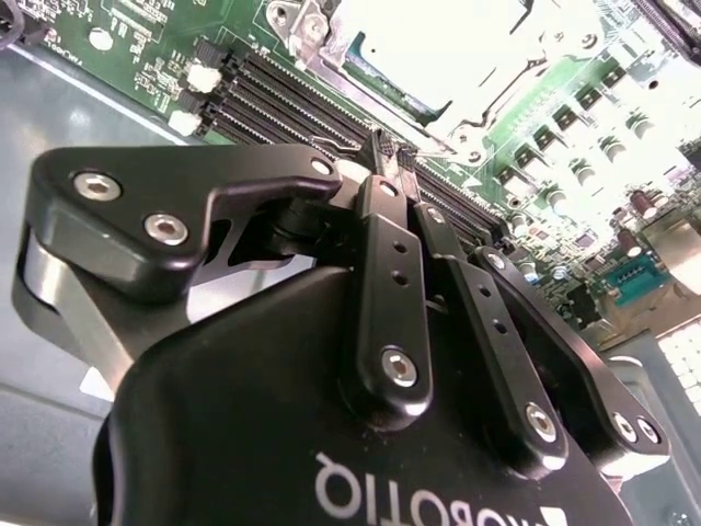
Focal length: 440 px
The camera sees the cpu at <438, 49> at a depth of 6 inches.
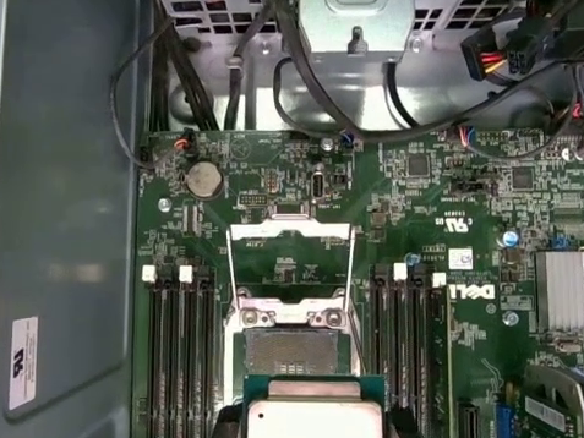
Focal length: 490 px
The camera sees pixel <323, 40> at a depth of 8 inches.
